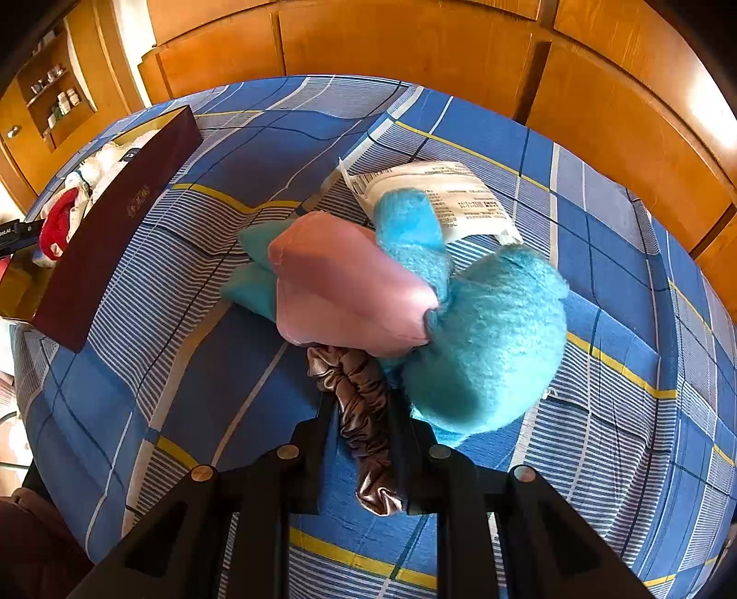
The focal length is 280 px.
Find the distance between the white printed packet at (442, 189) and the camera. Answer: 15.1 centimeters
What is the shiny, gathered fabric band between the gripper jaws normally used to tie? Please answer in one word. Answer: Hair
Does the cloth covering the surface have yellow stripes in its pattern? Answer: Yes, it does.
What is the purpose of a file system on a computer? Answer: A file system organizes how data is stored, named and retrieved on a storage device.
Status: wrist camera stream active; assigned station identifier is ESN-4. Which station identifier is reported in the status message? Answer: ESN-4
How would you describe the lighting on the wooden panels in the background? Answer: The panels are brightly lit, with a glossy highlight toward the right side.
